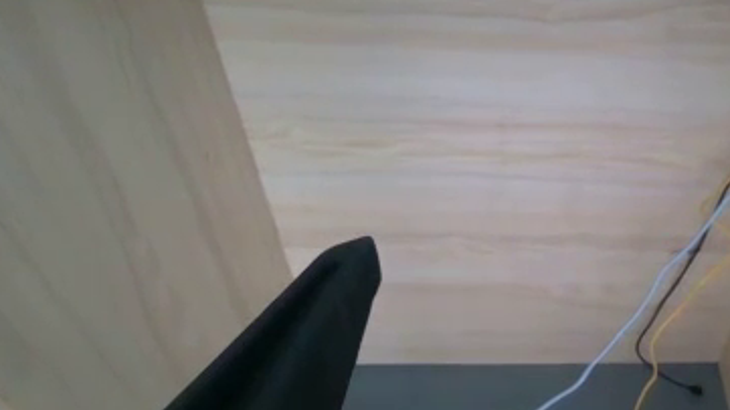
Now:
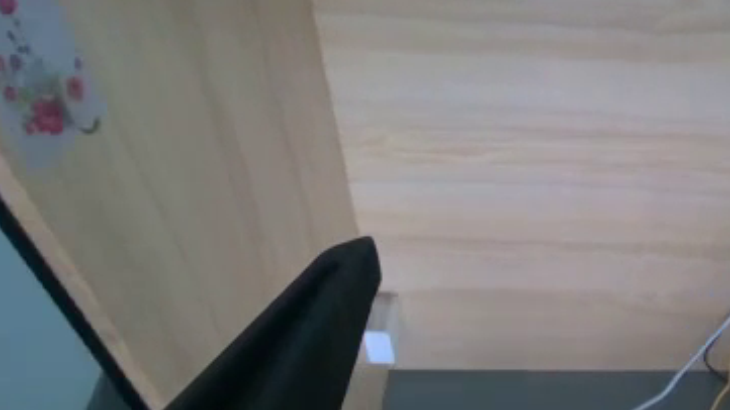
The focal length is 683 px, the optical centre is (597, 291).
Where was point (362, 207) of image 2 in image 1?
[276, 200]
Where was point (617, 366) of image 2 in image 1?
[551, 359]
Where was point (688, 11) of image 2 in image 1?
out of view
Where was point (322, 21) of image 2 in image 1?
[211, 11]
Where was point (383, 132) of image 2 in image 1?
[286, 123]
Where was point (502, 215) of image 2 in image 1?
[416, 206]
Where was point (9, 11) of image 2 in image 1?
out of view
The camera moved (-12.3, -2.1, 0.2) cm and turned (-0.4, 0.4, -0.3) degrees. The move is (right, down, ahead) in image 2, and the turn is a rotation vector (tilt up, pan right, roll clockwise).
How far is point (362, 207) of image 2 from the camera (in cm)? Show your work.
Match in image 1: (276, 200)
Lens distortion: small
Without the rotation = (276, 200) rotated by (0.4, -0.4, 0.3) degrees = (270, 193)
Shift in x = 270 - 362 = -92 px
Pixels from centre = 270 - 597 = -327 px
Depth = (focal length * move right - pixels from centre * move ahead) / shift = (683 * (-12.3) - (-327) * 0.2) / (-92) = (-8400.9 - (-65.4)) / (-92) = -8335.5 / (-92) = 90.6 cm
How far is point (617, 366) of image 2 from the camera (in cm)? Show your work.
Match in image 1: (551, 359)
Lens distortion: small
Without the rotation = (551, 359) rotated by (0.4, -0.4, 0.3) degrees = (546, 354)
Shift in x = 546 - 617 = -71 px
Pixels from centre = 546 - 597 = -51 px
Depth = (focal length * move right - pixels from centre * move ahead) / shift = (683 * (-12.3) - (-51) * 0.2) / (-71) = (-8400.9 - (-10.2)) / (-71) = -8390.7 / (-71) = 118.2 cm
